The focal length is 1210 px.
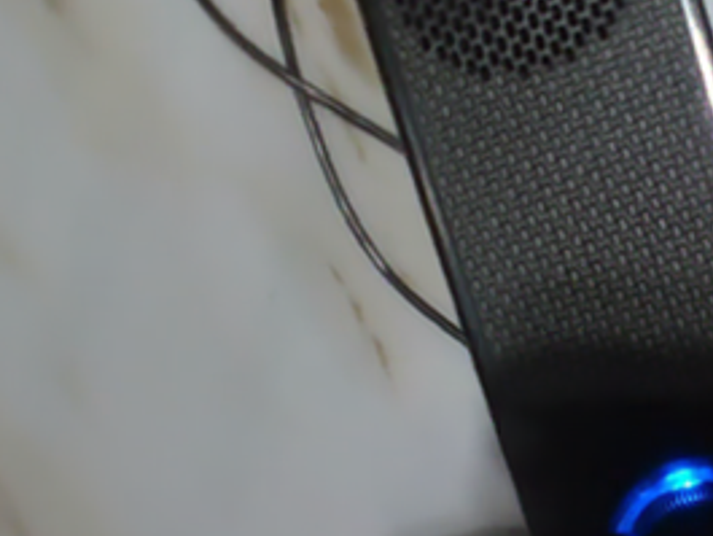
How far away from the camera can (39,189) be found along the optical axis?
30.1cm

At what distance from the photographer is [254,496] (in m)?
0.291

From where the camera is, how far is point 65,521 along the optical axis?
0.302 meters

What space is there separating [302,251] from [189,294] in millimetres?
29

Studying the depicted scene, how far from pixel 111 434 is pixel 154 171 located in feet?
0.208

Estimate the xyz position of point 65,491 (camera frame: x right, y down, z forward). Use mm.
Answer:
(-69, 53, 302)

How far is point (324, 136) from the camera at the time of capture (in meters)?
0.284

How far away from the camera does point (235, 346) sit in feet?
0.954

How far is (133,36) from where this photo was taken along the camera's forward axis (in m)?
0.294

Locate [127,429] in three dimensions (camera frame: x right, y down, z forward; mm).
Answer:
(-54, 38, 298)

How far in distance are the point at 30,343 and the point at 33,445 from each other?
0.080 ft

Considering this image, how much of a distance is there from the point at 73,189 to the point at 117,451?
6.2 centimetres

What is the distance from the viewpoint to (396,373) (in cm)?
28.2

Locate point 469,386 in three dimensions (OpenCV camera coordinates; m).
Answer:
(0.026, 0.027, 0.277)

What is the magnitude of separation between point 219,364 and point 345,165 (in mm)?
56

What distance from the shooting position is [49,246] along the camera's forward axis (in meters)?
0.301

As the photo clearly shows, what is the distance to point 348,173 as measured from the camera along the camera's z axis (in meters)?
0.283

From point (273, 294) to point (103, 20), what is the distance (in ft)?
0.246
